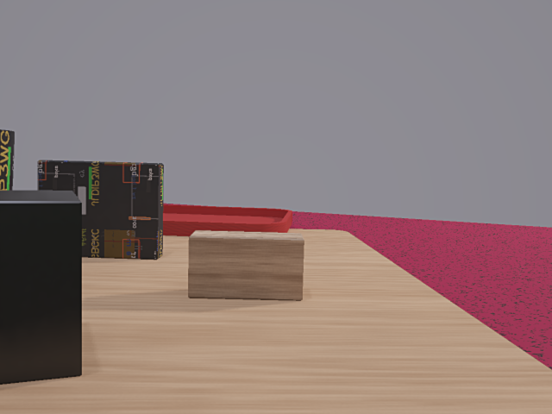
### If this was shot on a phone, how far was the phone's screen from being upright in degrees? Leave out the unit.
5

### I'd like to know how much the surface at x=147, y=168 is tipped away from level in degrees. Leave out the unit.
87

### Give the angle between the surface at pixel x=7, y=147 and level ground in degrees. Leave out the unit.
88

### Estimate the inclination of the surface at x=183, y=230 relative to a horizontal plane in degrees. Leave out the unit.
90

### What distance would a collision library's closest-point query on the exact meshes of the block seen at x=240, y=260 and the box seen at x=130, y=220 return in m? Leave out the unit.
0.076

